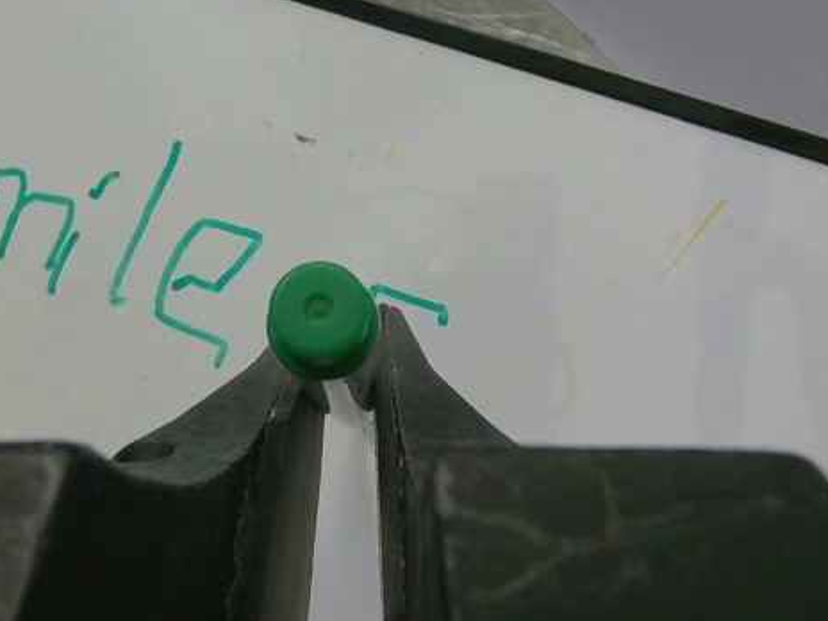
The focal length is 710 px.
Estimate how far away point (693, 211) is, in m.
0.172
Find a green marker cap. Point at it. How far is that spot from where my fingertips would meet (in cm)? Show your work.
Where the fingertips would meet: pixel (351, 325), depth ≈ 14.9 cm
Green marker cap: pixel (320, 313), depth ≈ 9.3 cm
Forward = object depth - fingertip depth = 9.3 - 14.9 = -5.6 cm
Right of the fingertips ≈ -0.2 cm
Down from the fingertips ≈ -0.8 cm
Distance = √(forward² + right² + down²) = √((-5.6)² + (-0.2)² + (-0.8)²) = 5.7 cm
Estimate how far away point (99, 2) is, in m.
0.200
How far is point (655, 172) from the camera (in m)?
0.174
